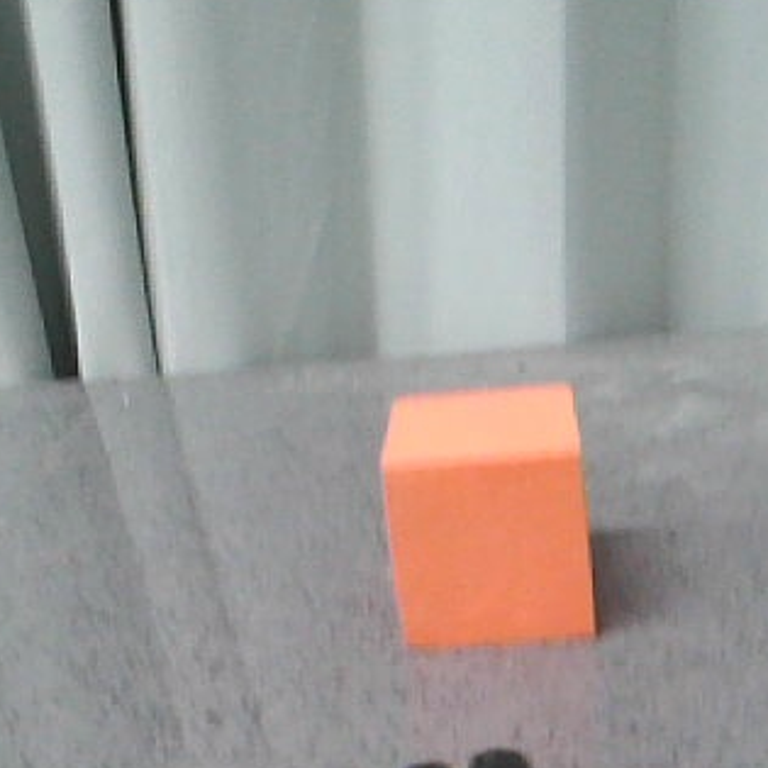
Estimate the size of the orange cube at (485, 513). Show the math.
Actual size ~ 8.4 cm
Endpoints: (475, 390), (497, 642)
Size in pixels = sqrt((497 - 475)**2 + (642 - 390)**2) = 253 px
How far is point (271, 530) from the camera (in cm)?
46.7
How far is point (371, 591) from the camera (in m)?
0.411
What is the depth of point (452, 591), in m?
0.363
